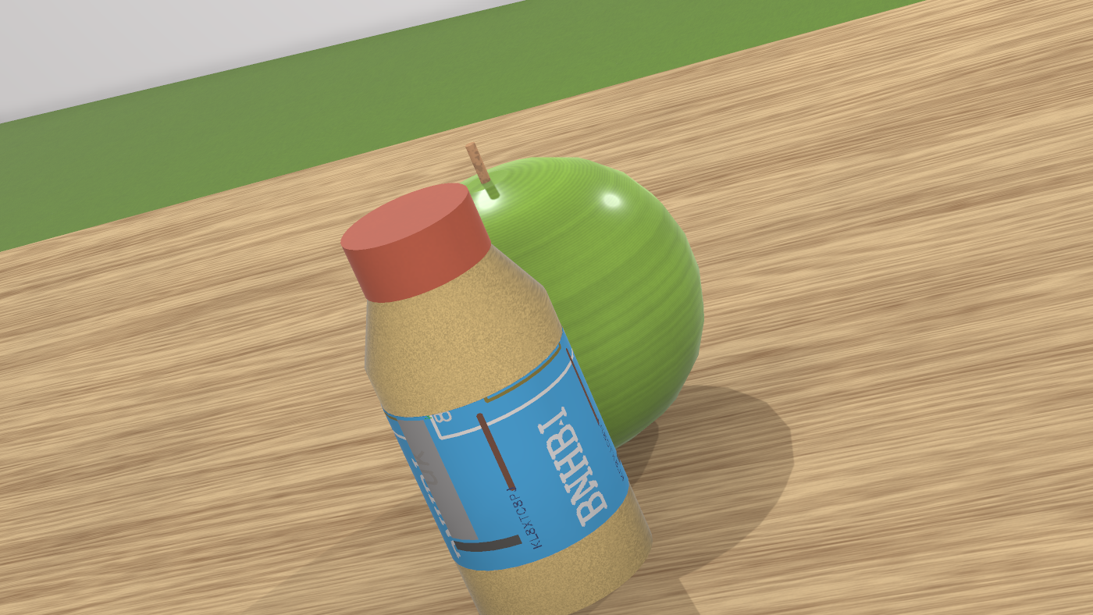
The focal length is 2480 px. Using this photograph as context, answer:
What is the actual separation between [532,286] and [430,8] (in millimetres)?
4763

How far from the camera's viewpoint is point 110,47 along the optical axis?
5.78m

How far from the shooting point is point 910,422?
567mm

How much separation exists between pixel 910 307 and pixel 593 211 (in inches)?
3.61

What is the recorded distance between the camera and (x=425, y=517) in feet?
2.05

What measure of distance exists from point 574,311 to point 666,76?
326 mm

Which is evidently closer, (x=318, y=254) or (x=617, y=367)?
(x=617, y=367)

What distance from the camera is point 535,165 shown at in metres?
0.60

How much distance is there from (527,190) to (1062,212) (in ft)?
0.48

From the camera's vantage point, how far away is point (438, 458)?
0.54m

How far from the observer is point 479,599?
557mm

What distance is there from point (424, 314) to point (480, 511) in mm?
46

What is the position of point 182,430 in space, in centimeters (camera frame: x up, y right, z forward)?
(-3.7, -11.0, 75.3)

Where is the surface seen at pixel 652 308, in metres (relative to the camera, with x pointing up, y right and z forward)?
(0.000, 0.025, 0.585)

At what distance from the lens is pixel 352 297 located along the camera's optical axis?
31.62 inches

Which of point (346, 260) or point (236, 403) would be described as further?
point (346, 260)

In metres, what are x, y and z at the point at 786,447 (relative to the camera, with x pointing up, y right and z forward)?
(-0.033, 0.056, 0.580)

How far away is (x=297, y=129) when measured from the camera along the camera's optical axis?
489.9cm

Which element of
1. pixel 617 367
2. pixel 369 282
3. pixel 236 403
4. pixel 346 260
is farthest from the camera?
pixel 346 260

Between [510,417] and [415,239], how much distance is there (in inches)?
1.72

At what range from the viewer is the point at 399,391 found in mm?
533

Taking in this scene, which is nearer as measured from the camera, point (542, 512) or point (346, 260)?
point (542, 512)

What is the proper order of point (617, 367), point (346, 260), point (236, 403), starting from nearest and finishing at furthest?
point (617, 367), point (236, 403), point (346, 260)
